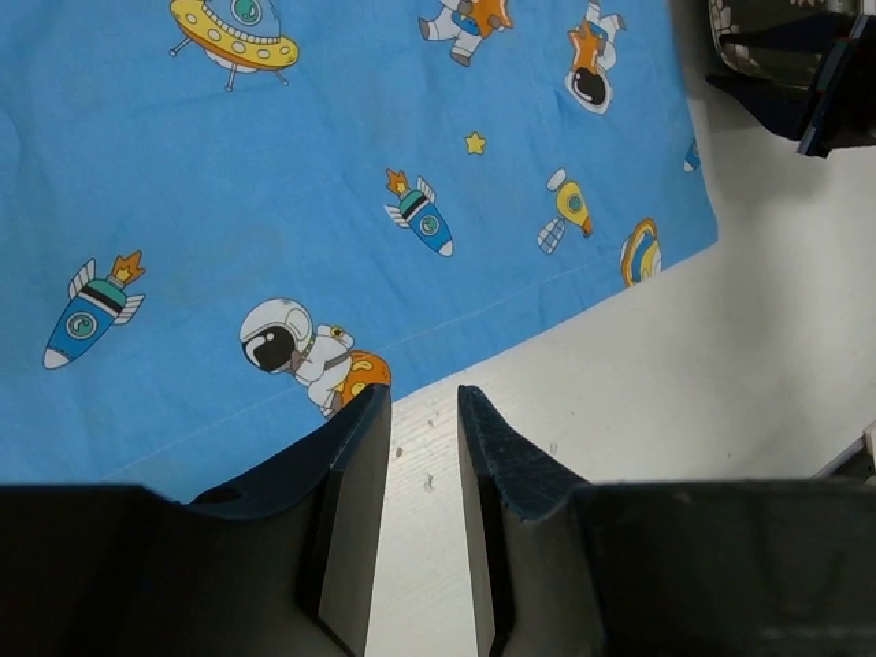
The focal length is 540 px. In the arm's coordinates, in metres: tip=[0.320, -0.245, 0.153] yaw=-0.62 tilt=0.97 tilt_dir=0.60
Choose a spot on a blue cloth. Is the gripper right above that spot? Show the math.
Blue cloth: at (171, 201)
Where the gripper would land: (311, 367)
Offset right in the image ≈ -0.064 m
Offset up in the image ≈ 0.078 m
Image right, in the arm's axes = (cos(yaw), sin(yaw)) = (cos(-0.62), sin(-0.62)) = (0.814, -0.581)
Image up, in the arm's axes = (-sin(yaw), cos(yaw)) = (0.581, 0.814)
Move = offset right × image right + offset up × image up = -0.064 × (0.814, -0.581) + 0.078 × (0.581, 0.814) = (-0.007, 0.101) m
Target = tip + move = (0.320, -0.245) + (-0.007, 0.101) = (0.313, -0.144) m
Distance to move = √((-0.007)² + 0.101²) = 0.101 m
Lined up (within 0.02 m)? 0.101 ≥ 0.02, so no
